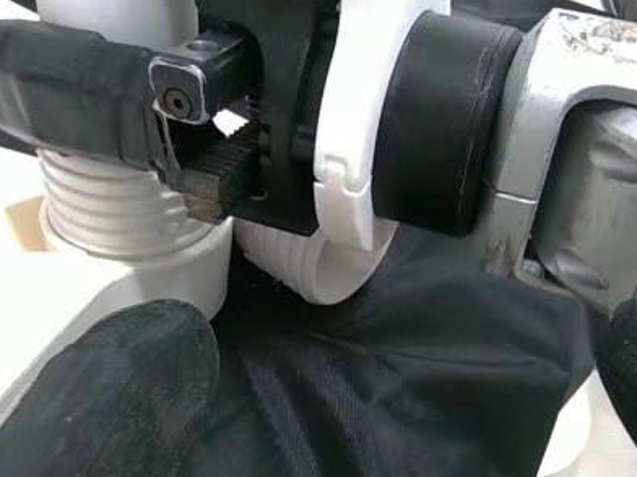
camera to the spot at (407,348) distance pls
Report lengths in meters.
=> About 0.229 metres
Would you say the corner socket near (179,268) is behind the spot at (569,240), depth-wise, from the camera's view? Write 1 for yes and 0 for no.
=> 1
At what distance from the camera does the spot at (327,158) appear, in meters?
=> About 0.119 metres
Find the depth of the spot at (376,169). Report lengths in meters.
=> About 0.123 metres
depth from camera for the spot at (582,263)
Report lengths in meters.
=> About 0.123 metres
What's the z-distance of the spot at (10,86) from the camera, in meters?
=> About 0.140 metres
